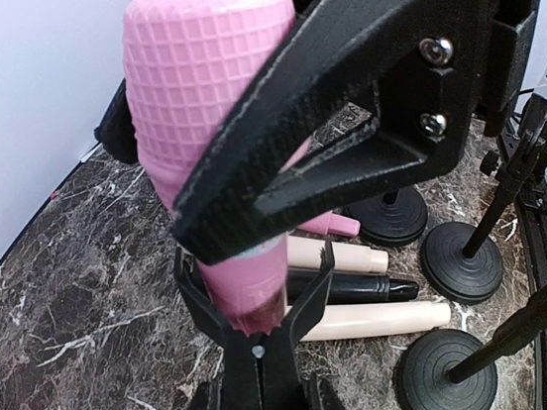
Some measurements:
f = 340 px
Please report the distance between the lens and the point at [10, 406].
about 24.9 centimeters
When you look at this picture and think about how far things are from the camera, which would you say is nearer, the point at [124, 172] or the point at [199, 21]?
the point at [199, 21]
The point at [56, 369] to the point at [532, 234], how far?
about 63.0 centimeters
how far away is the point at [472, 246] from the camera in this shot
about 33.6 centimeters
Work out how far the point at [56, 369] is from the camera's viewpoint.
about 28.6 centimeters
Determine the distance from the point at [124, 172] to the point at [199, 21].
about 50.5 centimeters
